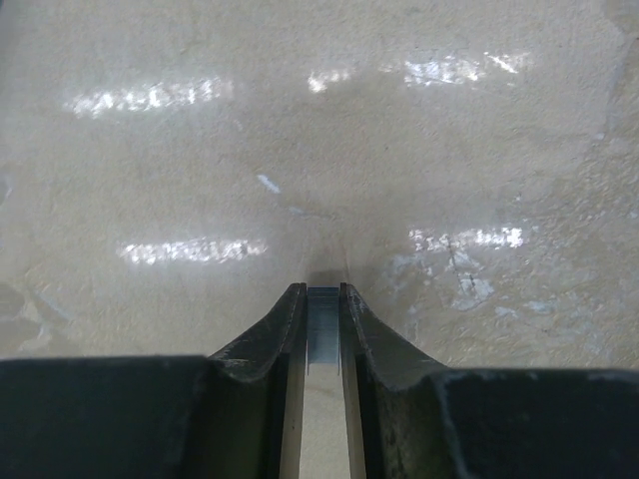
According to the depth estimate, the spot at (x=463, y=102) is 13.1 centimeters from the camera.
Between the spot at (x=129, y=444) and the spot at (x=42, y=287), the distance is 17.7 centimeters.
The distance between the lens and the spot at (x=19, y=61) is 13.9 centimeters.
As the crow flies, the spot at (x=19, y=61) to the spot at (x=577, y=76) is 19.2 centimeters.
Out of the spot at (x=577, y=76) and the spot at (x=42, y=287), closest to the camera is the spot at (x=577, y=76).
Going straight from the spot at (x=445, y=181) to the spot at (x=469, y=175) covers 0.8 centimeters.
